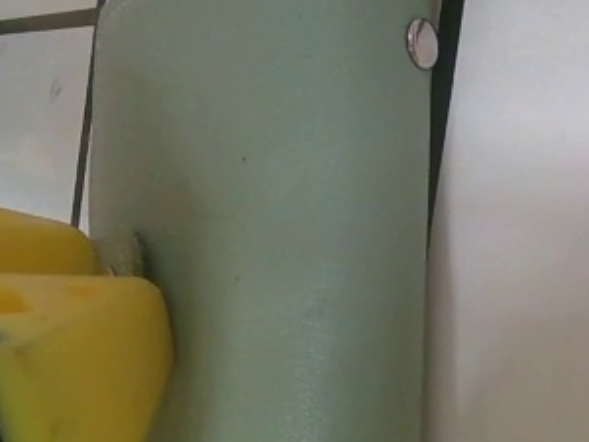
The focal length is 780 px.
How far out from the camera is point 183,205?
11.6 centimetres

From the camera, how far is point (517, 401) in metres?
0.09

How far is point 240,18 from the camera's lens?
10.9 cm

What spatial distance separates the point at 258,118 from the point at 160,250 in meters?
0.03

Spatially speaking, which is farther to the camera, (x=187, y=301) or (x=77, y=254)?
(x=77, y=254)

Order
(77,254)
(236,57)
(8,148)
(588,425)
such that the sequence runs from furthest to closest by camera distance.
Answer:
(8,148), (77,254), (236,57), (588,425)

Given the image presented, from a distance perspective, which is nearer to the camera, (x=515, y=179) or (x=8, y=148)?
(x=515, y=179)

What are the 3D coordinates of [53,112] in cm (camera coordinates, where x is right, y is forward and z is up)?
(-5.7, 19.4, 2.6)

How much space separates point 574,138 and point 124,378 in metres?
0.07

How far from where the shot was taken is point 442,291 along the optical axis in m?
0.10

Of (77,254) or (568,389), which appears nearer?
(568,389)

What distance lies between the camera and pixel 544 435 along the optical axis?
91mm

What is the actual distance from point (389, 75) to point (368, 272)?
26mm

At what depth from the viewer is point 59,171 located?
18.9 cm

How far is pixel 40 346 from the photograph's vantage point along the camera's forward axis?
0.278ft

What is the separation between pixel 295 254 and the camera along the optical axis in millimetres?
102

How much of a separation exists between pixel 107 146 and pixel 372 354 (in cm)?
6.5

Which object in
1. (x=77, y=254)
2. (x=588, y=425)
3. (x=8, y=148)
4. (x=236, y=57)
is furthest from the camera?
(x=8, y=148)

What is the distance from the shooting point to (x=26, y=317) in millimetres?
92

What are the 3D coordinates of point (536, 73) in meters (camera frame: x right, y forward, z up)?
(0.030, 0.096, 0.019)

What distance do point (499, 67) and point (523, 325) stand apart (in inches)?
1.32

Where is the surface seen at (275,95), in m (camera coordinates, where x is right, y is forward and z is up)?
(-0.002, 0.104, 0.017)
